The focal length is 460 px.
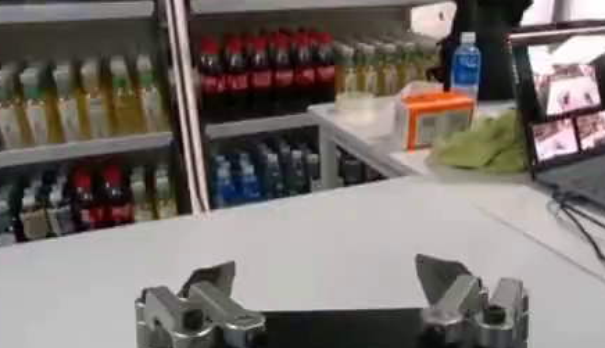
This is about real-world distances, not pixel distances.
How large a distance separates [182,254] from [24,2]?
0.994 meters

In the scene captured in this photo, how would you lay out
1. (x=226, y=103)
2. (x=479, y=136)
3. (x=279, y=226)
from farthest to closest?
(x=226, y=103) → (x=479, y=136) → (x=279, y=226)

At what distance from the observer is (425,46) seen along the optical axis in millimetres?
1559

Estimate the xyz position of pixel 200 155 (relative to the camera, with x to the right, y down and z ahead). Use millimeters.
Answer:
(-278, -49, 1270)

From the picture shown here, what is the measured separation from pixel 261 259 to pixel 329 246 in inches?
3.37

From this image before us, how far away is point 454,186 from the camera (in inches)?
28.24

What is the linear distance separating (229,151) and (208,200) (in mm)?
311

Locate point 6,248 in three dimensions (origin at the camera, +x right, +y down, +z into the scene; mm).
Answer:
(-372, 94, 584)

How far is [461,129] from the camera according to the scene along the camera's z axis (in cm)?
90.9

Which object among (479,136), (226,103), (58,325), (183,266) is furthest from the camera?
(226,103)

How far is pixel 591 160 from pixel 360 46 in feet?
2.958

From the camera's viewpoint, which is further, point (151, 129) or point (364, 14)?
point (364, 14)

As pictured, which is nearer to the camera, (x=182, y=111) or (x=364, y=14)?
(x=182, y=111)

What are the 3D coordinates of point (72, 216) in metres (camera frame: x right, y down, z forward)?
(-0.663, 0.124, 1.344)

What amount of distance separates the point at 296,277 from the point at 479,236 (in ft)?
0.794

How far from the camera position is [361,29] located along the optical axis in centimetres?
180.0

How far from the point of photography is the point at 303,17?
168.4 centimetres

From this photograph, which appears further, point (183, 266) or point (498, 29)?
point (498, 29)

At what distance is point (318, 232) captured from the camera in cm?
59.6

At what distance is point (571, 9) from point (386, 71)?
5.513 feet

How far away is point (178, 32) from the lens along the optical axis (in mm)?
1139

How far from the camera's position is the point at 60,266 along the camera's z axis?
1.772 ft

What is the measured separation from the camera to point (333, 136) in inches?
47.92
